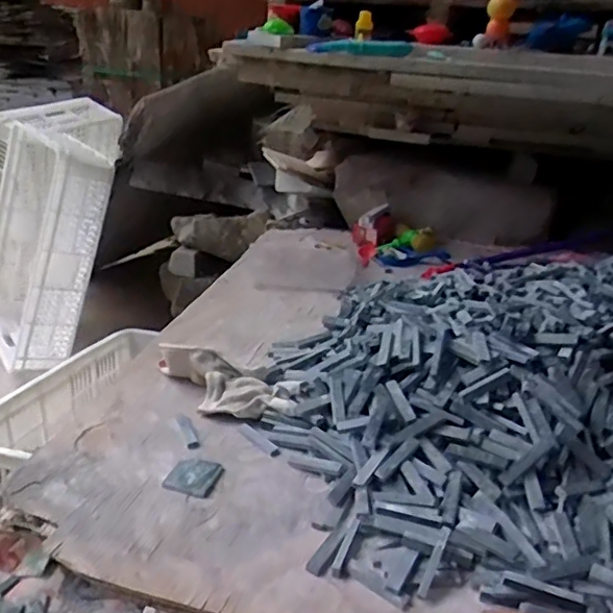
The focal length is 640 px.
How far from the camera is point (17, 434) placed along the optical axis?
111.7cm

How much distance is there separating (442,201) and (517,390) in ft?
2.447

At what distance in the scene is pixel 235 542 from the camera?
605mm

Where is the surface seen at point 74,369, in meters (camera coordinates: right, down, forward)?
(-0.465, 0.126, 1.291)

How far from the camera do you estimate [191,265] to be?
1552 millimetres

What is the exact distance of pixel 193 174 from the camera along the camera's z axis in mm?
1622

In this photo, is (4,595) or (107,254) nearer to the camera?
(4,595)

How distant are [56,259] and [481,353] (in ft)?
3.544

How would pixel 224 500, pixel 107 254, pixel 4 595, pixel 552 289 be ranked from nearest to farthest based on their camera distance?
1. pixel 224 500
2. pixel 552 289
3. pixel 4 595
4. pixel 107 254

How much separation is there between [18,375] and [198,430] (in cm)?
106.6

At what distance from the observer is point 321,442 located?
0.708m

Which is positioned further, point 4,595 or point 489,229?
point 489,229

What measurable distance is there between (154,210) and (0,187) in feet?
1.391

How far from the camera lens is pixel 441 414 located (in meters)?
0.713

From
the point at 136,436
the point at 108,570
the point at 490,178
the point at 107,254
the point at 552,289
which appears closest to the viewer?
the point at 108,570

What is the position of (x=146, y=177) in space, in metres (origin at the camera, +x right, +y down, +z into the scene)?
(-0.396, -0.318, 1.593)

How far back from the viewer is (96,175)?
1.477 meters

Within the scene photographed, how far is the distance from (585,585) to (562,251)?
75.0 cm

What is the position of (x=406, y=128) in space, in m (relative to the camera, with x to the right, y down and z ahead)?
(0.207, -0.369, 1.339)

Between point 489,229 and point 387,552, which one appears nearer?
point 387,552

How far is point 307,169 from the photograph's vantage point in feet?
4.968

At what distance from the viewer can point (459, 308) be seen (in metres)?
0.866

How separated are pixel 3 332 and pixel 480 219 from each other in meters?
1.234
